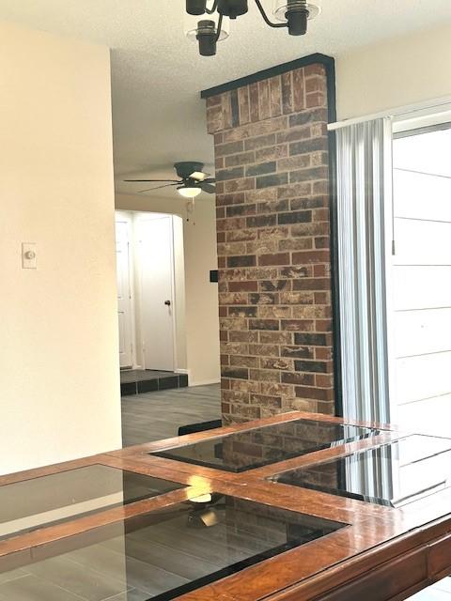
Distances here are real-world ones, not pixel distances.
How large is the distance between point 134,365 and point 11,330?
7190mm

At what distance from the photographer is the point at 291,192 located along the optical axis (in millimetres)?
4203

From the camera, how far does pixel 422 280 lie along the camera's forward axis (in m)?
4.42

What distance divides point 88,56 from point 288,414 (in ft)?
7.42

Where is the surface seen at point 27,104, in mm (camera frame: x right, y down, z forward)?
(-969, -960, 3402)

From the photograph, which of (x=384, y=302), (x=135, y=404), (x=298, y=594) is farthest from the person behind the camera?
(x=135, y=404)

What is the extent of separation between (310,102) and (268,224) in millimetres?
770

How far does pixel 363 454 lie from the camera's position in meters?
1.79

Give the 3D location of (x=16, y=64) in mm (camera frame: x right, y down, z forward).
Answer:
(-1011, -1143, 3359)

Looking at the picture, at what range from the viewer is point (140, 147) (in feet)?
21.3

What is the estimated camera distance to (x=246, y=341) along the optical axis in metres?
4.49

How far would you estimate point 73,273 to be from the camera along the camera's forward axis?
11.7ft

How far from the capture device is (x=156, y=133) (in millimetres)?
5883

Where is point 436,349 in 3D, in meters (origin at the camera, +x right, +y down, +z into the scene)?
(1.39, 0.32, 4.57)

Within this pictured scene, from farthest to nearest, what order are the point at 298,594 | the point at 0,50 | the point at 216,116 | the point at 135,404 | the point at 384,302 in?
the point at 135,404, the point at 216,116, the point at 384,302, the point at 0,50, the point at 298,594

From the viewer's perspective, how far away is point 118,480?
1.64m

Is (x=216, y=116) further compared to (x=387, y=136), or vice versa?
(x=216, y=116)

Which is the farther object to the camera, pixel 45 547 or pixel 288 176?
pixel 288 176

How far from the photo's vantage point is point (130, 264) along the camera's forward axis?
1033 cm

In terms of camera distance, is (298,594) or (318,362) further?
(318,362)

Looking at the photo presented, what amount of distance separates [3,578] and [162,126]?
16.1 feet

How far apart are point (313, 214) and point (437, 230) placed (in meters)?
0.97

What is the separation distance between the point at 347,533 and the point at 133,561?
14.6 inches
